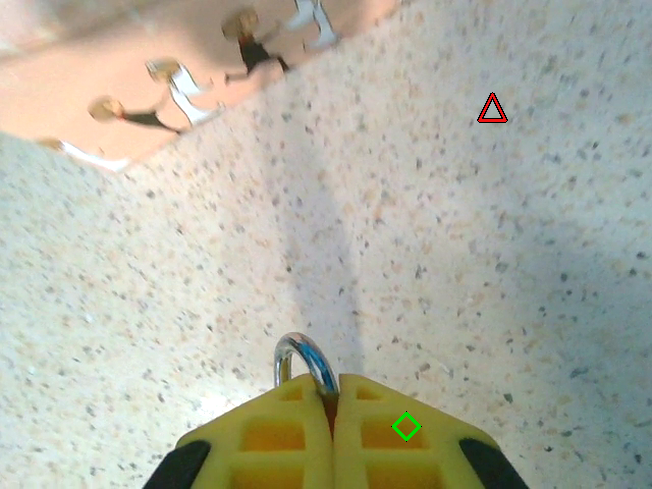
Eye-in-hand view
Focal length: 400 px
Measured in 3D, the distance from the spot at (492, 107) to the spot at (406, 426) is 11 cm.
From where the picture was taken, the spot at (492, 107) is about 13 cm away.
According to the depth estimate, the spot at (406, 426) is 7 cm from the camera.
